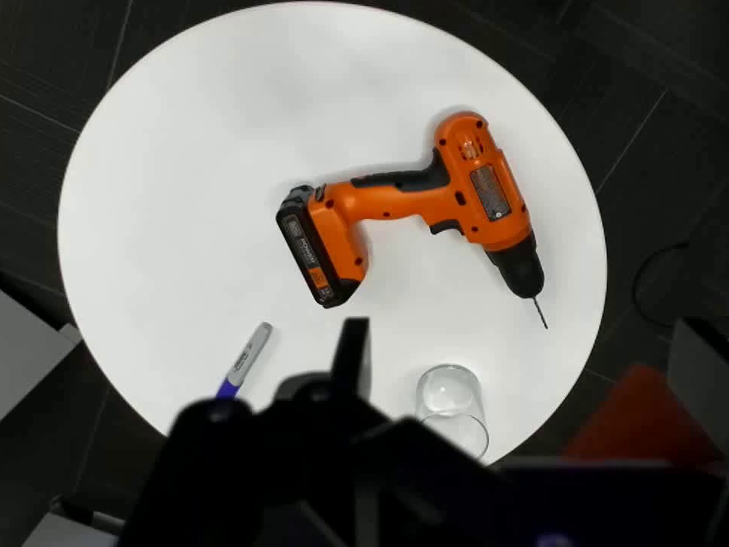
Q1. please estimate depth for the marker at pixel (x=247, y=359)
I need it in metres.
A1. Somewhere near 0.673 m.

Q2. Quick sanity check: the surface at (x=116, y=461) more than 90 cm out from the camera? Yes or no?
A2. Yes

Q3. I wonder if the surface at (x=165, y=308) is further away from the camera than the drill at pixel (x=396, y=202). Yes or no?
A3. Yes

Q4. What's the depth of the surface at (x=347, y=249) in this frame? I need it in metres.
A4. 0.549 m or so.

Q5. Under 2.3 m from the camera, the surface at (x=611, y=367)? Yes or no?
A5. Yes

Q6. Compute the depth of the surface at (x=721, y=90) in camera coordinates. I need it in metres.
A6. Approximately 1.223 m.

